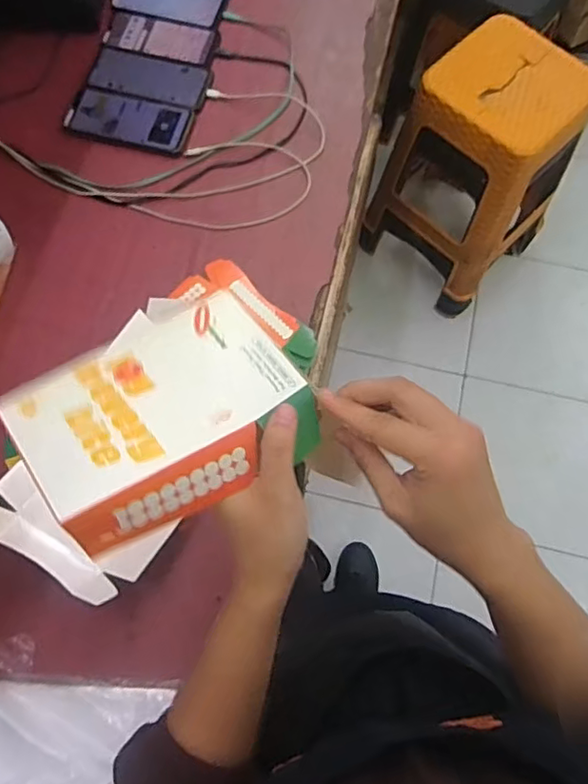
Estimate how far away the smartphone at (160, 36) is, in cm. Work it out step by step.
Edges: (107, 29), (214, 50)
True span across the view ~ 16.1 cm
Apparent span = sqrt((214 - 107)**2 + (50 - 29)**2) = 109 px
Focal length ~ 570 px
Depth = focal length * true span / apparent span = 570 * 16.1 / 109 = 84.2 cm
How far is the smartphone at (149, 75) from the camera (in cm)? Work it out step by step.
Edges: (92, 66), (206, 90)
True span across the view ~ 16.4 cm
Apparent span = sqrt((206 - 92)**2 + (90 - 66)**2) = 116 px
Depth = focal length * true span / apparent span = 570 * 16.4 / 116 = 80.6 cm
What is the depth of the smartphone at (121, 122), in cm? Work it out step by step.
Edges: (69, 109), (189, 134)
True span across the view ~ 16.9 cm
Apparent span = sqrt((189 - 69)**2 + (134 - 109)**2) = 123 px
Depth = focal length * true span / apparent span = 570 * 16.9 / 123 = 78.3 cm
